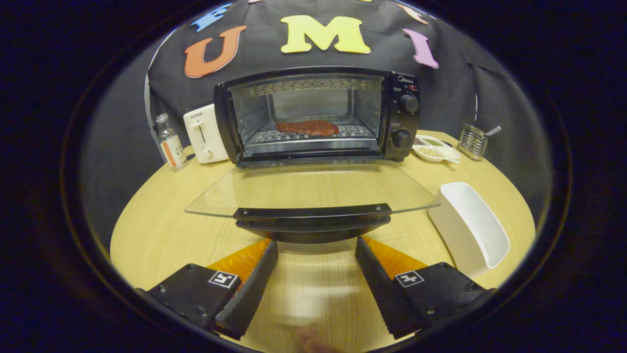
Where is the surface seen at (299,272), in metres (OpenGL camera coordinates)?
(-0.019, -0.108, -0.131)

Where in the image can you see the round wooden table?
(161, 230)

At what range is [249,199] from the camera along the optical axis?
22.5cm

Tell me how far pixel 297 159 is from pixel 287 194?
7.6 centimetres

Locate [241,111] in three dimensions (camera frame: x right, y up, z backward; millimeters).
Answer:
(-140, 143, -240)

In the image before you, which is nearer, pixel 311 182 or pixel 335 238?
pixel 335 238

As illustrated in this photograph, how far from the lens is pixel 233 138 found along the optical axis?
0.240 m

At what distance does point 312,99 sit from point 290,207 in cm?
36.7

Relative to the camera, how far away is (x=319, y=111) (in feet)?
1.405

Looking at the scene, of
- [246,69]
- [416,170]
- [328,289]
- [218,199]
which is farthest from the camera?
[246,69]

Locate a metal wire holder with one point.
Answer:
(473,141)

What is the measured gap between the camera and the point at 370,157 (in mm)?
266

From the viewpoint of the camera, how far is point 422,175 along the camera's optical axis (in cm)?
25.8

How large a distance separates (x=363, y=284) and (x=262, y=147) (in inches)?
11.39

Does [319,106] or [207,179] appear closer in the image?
[207,179]

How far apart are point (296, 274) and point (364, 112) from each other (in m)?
0.363

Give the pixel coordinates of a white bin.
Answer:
[471,226]

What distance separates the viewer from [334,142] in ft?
0.943

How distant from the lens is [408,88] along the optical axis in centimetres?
18.2

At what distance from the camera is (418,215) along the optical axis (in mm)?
188

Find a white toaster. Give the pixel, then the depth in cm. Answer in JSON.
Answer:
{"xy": [204, 133], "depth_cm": 27.5}

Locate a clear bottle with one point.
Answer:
(170, 142)
